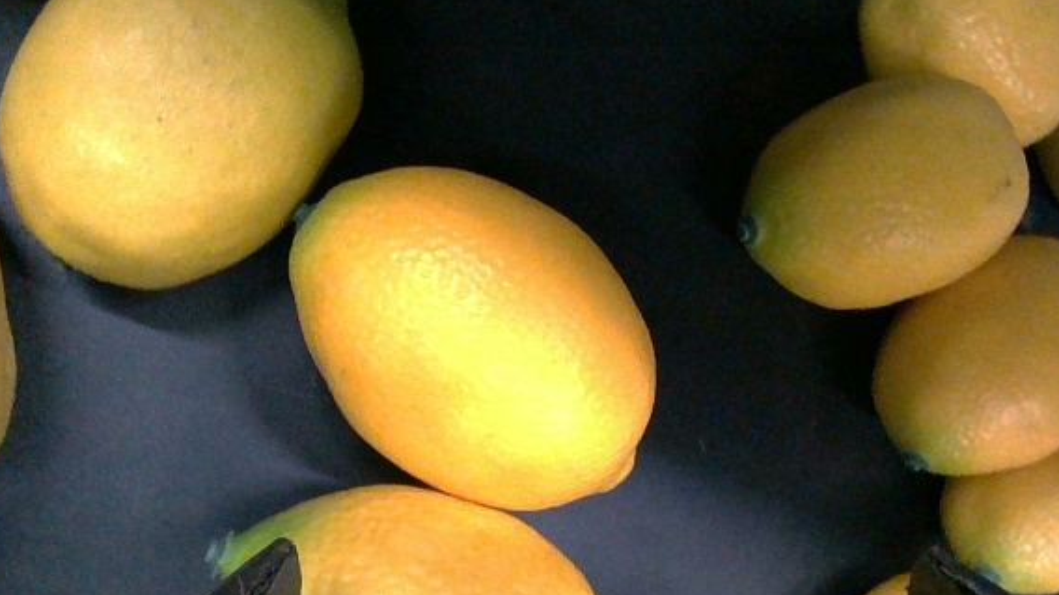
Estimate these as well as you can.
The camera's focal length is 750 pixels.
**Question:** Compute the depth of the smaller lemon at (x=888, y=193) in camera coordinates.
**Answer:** 7.4 inches

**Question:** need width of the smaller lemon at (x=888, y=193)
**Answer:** 3.0 inches

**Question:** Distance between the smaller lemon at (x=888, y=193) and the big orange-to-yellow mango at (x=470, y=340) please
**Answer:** 4.8 inches

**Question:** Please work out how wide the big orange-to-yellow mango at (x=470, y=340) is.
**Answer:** 3.1 inches

